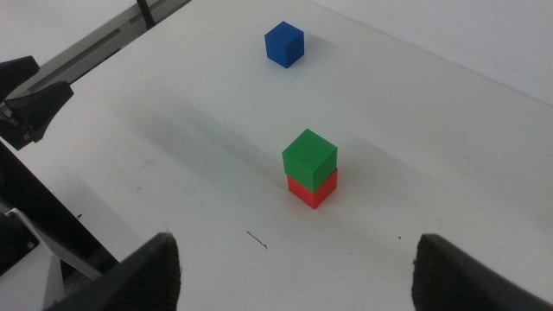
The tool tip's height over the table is thirty-seven centimetres.
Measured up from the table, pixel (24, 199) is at five centimetres.
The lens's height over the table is forty-nine centimetres.
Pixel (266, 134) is zero centimetres above the table.
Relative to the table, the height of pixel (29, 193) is five centimetres.
